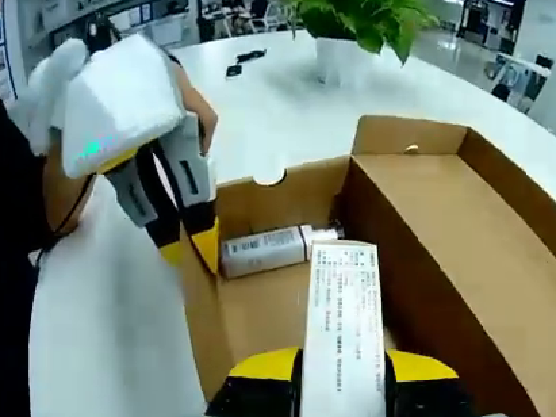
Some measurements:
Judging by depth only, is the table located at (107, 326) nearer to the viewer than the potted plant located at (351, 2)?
Yes.

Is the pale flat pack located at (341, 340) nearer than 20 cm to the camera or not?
Yes.

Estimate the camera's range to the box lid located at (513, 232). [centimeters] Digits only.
18.8

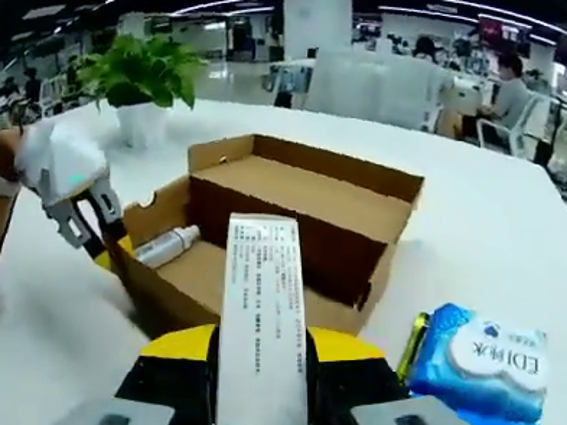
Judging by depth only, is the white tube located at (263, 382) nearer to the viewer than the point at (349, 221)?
Yes.

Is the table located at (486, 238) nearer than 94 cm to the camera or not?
Yes.

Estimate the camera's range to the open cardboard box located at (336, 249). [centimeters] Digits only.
32.6

